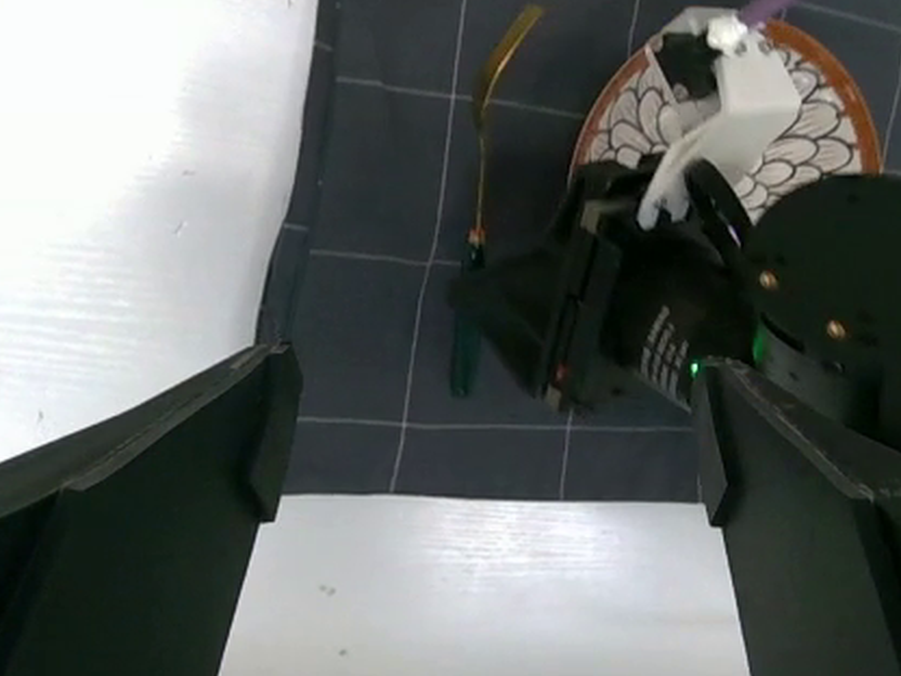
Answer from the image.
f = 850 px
Q1. How far must you still advance to be level with the flowered plate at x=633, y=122?
A1. about 28.4 centimeters

Q2. need to line the fingers up with the flowered plate, which way, left or right?
A2. right

